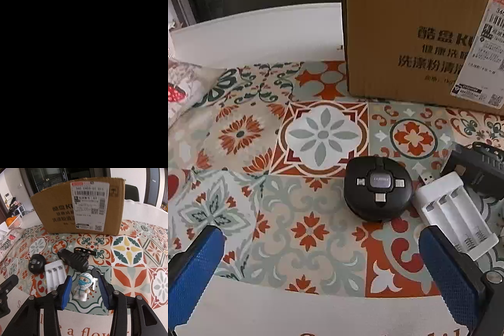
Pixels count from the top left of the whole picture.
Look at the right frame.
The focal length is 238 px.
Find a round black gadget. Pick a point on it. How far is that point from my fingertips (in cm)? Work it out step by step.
Where the fingertips would meet: at (320, 222), depth: about 13.1 cm
Round black gadget: at (378, 192), depth: about 17.0 cm
Ahead = object depth - fingertip depth = 17.0 - 13.1 = 3.9 cm
Right of the fingertips: about 4.2 cm
Down from the fingertips: about -1.1 cm
Straight-line distance = sqrt(ahead^2 + right^2 + down^2) = sqrt(3.9^2 + 4.2^2 + (-1.1)^2) = 5.8 cm
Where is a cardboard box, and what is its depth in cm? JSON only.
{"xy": [436, 28], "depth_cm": 17.2}
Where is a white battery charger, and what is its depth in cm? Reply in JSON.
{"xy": [456, 216], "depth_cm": 16.9}
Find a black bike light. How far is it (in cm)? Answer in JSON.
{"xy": [476, 169], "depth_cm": 17.3}
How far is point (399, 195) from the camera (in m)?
0.169
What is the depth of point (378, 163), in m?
0.186
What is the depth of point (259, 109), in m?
0.276
